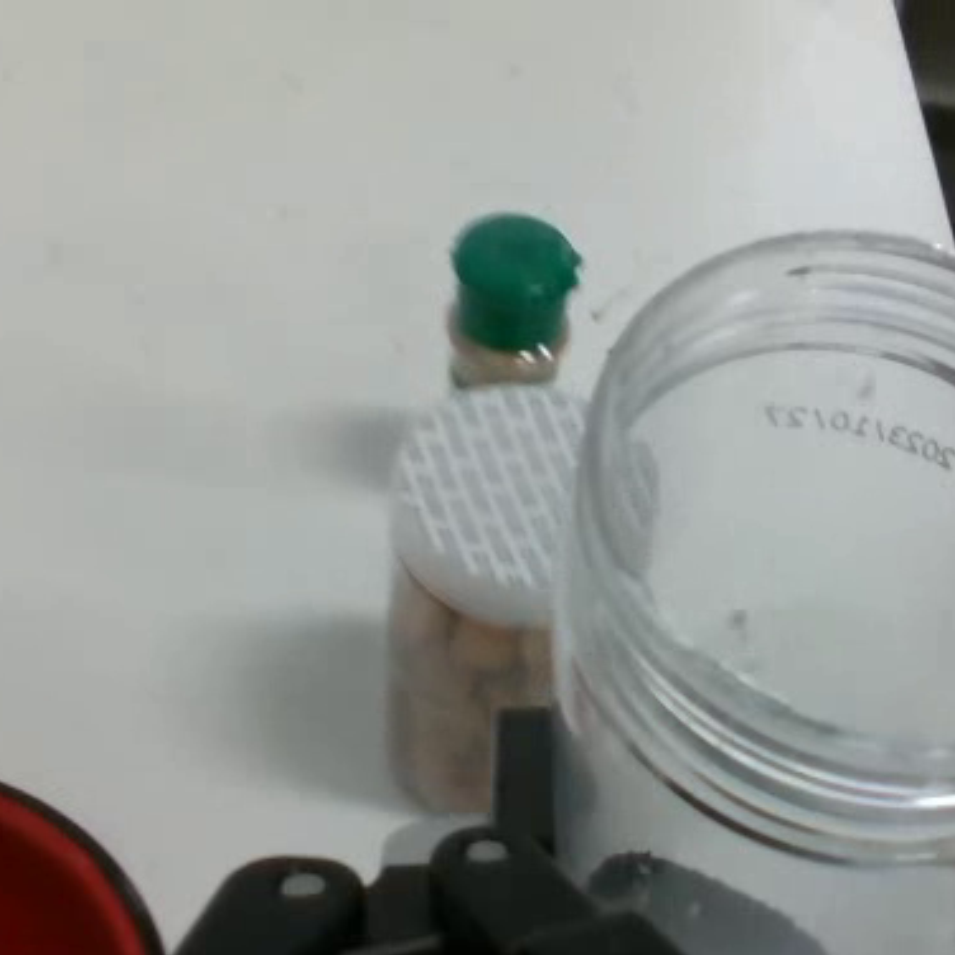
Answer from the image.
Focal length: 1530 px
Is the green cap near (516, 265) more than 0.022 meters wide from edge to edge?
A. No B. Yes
B
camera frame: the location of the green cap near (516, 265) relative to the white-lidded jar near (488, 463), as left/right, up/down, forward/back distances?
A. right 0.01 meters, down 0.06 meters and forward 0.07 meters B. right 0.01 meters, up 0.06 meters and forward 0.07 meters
B
